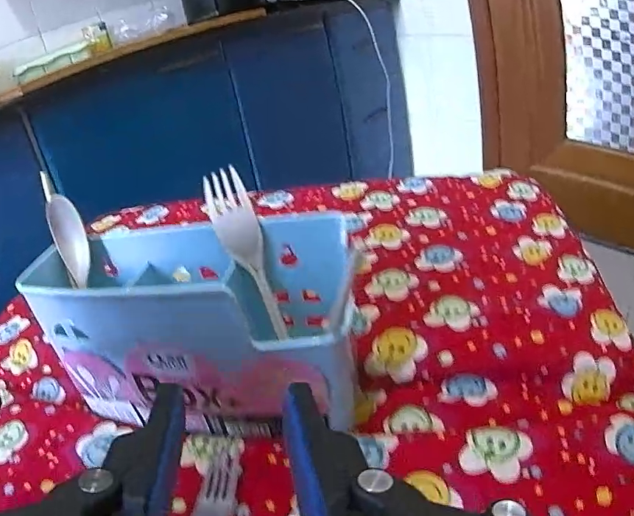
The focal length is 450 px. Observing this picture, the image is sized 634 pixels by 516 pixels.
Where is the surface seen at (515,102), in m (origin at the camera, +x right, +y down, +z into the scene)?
(0.664, -0.499, 1.313)

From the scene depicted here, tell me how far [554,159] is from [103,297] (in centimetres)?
147.7

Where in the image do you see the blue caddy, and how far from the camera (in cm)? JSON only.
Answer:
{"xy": [199, 336], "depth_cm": 21.1}

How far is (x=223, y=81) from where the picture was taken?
0.946 m

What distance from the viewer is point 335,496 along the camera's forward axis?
7.6 centimetres

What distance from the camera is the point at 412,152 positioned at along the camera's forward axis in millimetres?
1683

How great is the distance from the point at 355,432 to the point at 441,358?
0.237 ft

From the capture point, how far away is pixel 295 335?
283mm

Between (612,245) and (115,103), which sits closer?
(115,103)

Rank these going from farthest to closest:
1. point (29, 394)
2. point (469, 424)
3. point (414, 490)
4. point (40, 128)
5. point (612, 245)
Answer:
1. point (612, 245)
2. point (40, 128)
3. point (29, 394)
4. point (469, 424)
5. point (414, 490)

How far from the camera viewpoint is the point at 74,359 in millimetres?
241

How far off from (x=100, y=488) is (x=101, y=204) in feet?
2.730

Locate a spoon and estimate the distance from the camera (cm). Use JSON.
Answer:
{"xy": [71, 235], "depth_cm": 25.8}

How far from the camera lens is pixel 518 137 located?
1373 mm

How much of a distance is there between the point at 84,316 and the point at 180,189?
753 millimetres

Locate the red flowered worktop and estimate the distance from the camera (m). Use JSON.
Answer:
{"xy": [509, 358], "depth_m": 0.272}

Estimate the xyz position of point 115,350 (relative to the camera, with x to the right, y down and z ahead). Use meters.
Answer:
(-0.110, 0.051, 0.226)

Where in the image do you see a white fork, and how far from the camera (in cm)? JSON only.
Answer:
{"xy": [240, 226], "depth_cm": 24.8}

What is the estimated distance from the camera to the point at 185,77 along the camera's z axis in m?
0.868

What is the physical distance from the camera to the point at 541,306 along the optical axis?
30.1 centimetres

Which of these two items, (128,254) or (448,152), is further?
(448,152)
